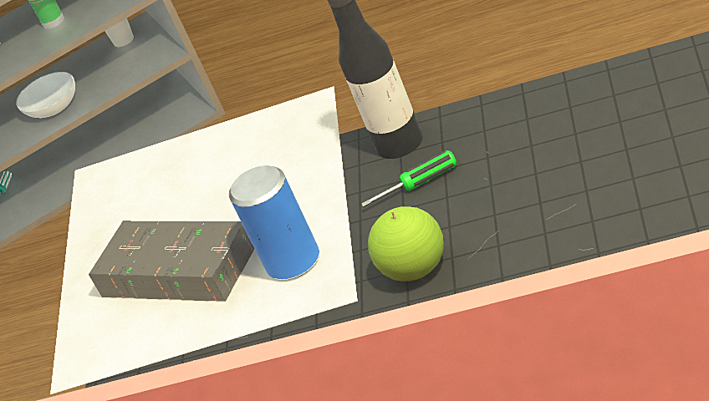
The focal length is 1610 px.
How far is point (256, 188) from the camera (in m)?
1.756
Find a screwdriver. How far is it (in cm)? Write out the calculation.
Location: (421, 174)
Endpoints: (362, 205), (453, 157)
Apparent span = √((453 - 362)² + (205 - 157)²) = 103 px
True span ≈ 11.9 cm
Distance from the camera = focal length × true span / apparent span = 1610 × 11.9 / 103 = 186.0 cm
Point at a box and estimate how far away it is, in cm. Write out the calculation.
Location: (172, 261)
Endpoints: (98, 260), (247, 261)
Apparent span = √((247 - 98)² + (261 - 260)²) = 149 px
True span ≈ 18.2 cm
Distance from the camera = focal length × true span / apparent span = 1610 × 18.2 / 149 = 196.7 cm
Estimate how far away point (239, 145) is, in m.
2.051
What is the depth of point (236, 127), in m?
2.085
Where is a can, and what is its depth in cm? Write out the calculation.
Location: (274, 222)
Endpoints: (248, 170), (301, 275)
Apparent span = √((301 - 248)² + (275 - 170)²) = 118 px
True span ≈ 13.4 cm
Distance from the camera = focal length × true span / apparent span = 1610 × 13.4 / 118 = 182.8 cm
